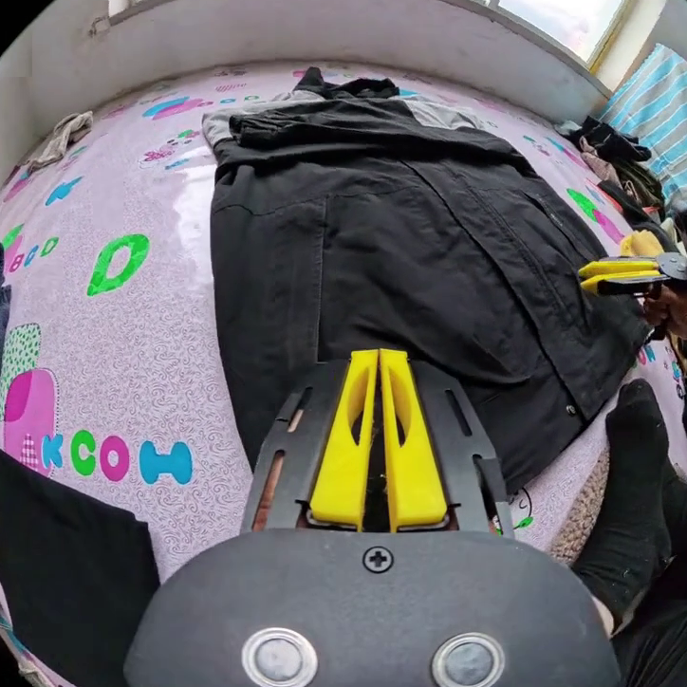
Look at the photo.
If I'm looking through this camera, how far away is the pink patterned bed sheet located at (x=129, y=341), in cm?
Approximately 20.6 centimeters.
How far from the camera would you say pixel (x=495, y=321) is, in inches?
About 9.3 inches from the camera.
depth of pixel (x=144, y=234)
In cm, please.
Approximately 26.2 centimeters.
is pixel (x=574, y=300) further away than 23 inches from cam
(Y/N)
N
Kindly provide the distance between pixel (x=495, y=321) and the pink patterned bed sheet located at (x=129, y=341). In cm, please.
Close to 35.3 centimeters.
